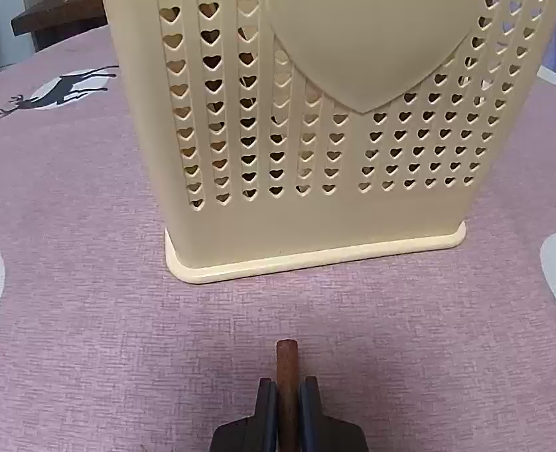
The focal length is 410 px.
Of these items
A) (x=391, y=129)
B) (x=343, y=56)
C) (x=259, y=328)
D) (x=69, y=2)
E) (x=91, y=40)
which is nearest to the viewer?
(x=343, y=56)

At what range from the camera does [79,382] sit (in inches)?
4.97

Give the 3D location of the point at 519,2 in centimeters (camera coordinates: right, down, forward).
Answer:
(6.9, -6.8, 9.1)

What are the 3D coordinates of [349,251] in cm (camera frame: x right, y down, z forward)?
(2.9, 1.0, 16.3)

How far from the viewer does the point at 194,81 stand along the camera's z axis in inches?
3.91

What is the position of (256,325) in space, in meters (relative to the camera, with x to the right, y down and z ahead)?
(-0.008, 0.036, 0.145)

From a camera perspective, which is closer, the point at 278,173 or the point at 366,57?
the point at 366,57

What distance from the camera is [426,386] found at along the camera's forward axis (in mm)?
127

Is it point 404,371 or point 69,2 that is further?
point 69,2

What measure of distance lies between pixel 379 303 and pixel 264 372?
53 millimetres

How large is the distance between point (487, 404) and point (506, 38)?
0.123 meters

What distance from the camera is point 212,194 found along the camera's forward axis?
0.131 meters

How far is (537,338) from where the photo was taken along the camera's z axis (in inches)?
5.50

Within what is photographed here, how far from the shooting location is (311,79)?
10.4cm

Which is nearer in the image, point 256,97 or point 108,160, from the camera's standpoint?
point 256,97

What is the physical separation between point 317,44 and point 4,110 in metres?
0.305

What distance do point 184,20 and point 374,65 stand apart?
5.1cm

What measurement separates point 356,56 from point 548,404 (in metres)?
0.139

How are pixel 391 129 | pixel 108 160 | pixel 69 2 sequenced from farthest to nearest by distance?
pixel 69 2 > pixel 108 160 > pixel 391 129

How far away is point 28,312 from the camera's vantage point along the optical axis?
5.75 inches

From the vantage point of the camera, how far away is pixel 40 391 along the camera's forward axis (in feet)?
0.400

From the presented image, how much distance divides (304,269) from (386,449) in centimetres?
7.7

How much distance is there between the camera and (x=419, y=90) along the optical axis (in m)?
0.113
